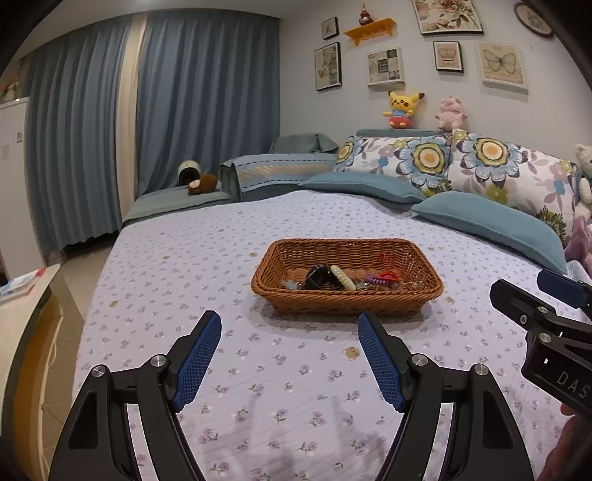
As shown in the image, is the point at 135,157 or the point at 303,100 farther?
the point at 303,100

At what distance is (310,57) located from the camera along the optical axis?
157.7 cm

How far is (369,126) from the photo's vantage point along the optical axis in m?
1.387

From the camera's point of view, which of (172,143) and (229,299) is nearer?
(229,299)

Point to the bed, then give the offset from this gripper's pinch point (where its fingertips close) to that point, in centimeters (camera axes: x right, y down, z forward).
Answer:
(259, 370), offset (-3.7, 10.2, 11.0)

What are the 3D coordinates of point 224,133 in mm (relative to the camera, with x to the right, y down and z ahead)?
(-693, -1230, 2060)

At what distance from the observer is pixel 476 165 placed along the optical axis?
658mm

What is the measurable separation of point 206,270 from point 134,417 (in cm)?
34.3

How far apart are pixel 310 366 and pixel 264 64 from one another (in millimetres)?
2815

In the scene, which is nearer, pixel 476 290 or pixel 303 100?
pixel 476 290

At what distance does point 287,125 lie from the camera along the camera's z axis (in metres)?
2.198

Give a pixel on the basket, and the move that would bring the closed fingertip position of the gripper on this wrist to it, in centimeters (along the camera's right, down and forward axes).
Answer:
(346, 300), offset (7.2, 2.7, 15.6)

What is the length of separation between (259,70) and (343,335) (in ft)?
8.909

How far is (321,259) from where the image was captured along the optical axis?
458 millimetres

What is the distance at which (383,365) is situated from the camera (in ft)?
0.249

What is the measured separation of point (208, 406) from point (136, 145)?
7.524 feet

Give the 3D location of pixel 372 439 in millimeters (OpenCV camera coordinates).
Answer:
(77, 176, 152)

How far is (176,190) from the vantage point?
1.648 meters

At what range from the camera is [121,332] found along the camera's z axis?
0.269m
